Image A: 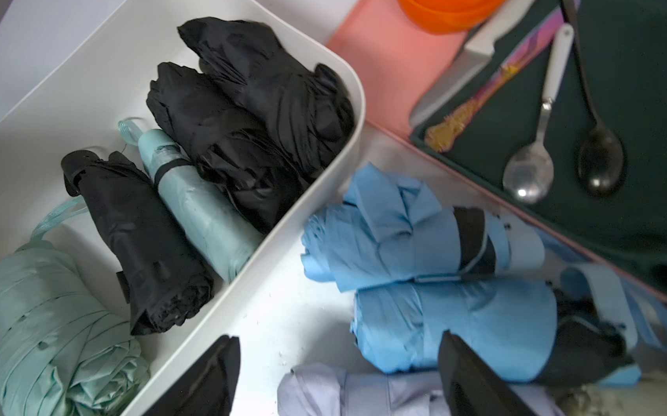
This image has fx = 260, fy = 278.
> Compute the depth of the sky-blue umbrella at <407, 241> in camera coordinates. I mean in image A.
Somewhere near 19 cm.
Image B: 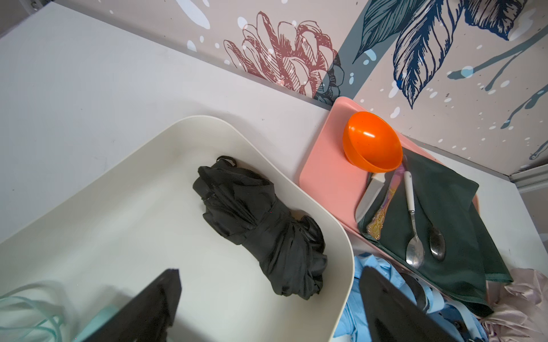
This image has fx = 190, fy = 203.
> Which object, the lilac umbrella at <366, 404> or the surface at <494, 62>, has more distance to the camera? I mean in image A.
The surface at <494, 62> is further.
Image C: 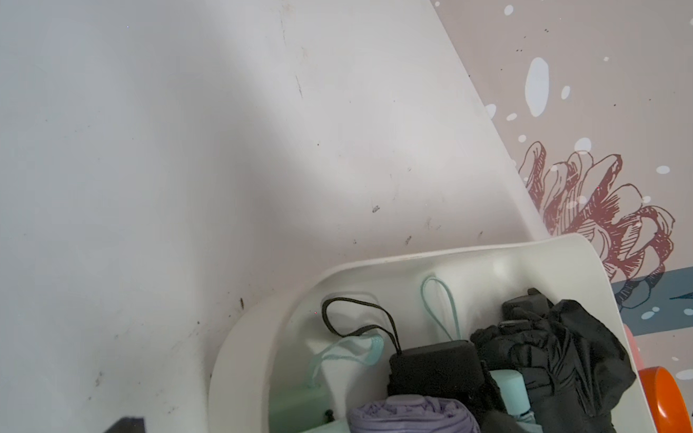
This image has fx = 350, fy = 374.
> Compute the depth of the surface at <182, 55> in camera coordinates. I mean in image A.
Looks like 30 cm.
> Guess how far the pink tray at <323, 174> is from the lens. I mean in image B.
Close to 34 cm.
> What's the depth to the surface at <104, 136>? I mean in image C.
It's 17 cm away.
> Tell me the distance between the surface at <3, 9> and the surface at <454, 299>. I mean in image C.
34 cm or so.
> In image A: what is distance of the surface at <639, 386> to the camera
The depth is 16 cm.
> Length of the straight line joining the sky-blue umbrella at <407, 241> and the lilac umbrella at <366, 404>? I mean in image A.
About 10 cm apart.
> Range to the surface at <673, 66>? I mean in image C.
Looks like 41 cm.
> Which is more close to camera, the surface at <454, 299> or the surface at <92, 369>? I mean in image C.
The surface at <92, 369> is closer.
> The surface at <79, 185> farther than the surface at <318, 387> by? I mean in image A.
5 cm.
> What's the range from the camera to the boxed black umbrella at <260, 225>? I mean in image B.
21 cm, roughly.
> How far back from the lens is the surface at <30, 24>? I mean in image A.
It's about 36 cm away.
